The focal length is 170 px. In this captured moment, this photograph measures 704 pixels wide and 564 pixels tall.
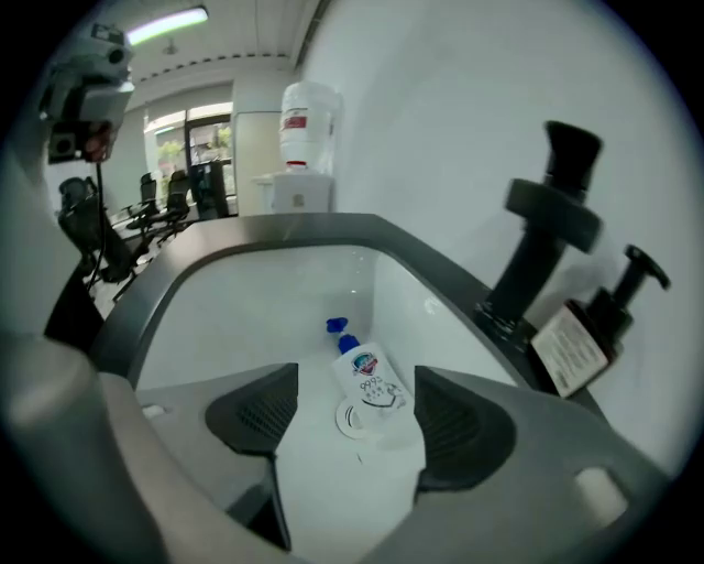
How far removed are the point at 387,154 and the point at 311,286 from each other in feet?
1.31

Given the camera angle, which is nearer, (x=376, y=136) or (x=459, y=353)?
(x=459, y=353)

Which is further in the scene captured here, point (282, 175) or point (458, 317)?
point (282, 175)

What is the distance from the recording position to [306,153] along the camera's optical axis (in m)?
0.67

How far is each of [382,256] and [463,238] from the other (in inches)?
5.76

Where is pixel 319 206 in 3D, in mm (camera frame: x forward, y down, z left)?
(806, -393, 171)

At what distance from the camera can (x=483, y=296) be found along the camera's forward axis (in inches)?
7.01

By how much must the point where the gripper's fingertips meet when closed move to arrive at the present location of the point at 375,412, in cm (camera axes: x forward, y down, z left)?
(6.0, 10.1, -3.4)

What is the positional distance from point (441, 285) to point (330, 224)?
0.807ft

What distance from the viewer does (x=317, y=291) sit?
0.875ft

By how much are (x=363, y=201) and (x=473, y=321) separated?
504mm

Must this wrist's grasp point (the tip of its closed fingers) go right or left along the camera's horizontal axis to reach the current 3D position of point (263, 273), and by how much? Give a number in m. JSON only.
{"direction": "left", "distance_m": 0.126}

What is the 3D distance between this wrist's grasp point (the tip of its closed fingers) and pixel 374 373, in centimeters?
11.2

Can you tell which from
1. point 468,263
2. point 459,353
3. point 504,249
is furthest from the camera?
point 468,263

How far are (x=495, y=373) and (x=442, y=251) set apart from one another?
0.775 ft

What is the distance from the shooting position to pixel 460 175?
0.736ft

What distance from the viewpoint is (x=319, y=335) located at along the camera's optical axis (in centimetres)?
26.9

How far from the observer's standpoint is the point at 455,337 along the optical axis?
158 mm

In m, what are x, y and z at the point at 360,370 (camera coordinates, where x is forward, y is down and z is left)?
(0.197, 0.112, -0.010)

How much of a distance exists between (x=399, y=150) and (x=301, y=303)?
413mm

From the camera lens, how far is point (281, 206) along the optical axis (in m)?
0.74

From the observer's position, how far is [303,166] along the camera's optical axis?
27.59 inches

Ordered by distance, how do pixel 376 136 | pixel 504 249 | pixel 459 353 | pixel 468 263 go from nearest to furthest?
1. pixel 459 353
2. pixel 504 249
3. pixel 468 263
4. pixel 376 136

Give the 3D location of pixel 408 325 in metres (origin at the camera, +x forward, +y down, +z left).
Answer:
(0.212, 0.058, -0.075)

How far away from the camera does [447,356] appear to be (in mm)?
160

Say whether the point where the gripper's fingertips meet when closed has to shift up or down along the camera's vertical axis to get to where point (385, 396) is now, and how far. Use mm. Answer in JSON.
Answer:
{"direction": "down", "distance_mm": 83}

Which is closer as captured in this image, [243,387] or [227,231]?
[243,387]
